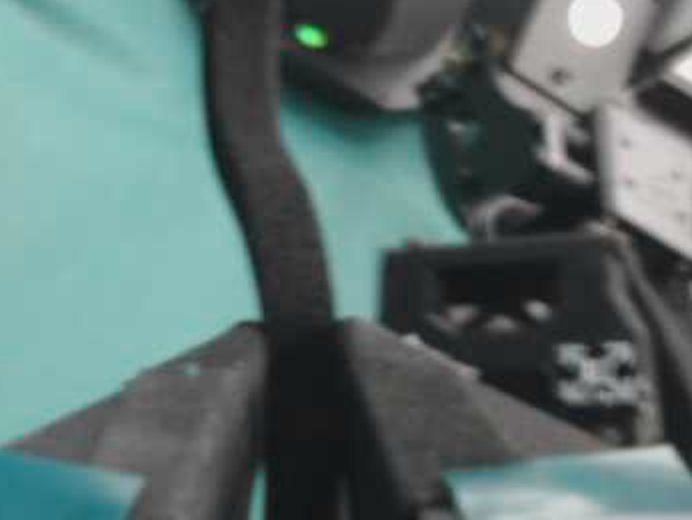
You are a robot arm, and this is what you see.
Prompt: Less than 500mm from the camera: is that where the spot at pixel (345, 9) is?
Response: No

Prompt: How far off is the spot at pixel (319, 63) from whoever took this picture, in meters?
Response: Roughly 0.726m

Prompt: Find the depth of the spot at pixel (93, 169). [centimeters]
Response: Roughly 56.7cm

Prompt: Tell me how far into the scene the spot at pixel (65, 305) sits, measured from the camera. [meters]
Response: Roughly 0.498m

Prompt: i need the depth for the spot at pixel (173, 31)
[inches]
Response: Roughly 26.6in

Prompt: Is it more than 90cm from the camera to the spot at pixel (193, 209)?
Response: No

